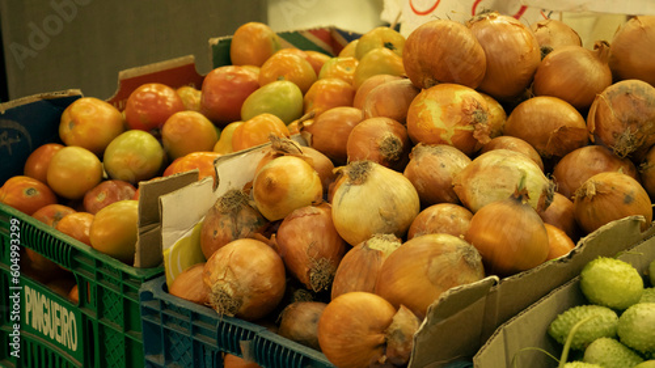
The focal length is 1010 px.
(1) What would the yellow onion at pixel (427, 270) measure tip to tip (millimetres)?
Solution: 85 millimetres.
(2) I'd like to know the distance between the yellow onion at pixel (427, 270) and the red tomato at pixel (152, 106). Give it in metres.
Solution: 0.539 metres.
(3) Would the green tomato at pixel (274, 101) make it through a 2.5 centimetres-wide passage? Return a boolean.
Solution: False
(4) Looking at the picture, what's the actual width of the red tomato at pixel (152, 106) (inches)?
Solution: 2.7 inches.
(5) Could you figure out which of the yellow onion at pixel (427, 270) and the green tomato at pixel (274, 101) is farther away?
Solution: The green tomato.
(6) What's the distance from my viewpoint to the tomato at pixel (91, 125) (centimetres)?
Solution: 118.7 centimetres.
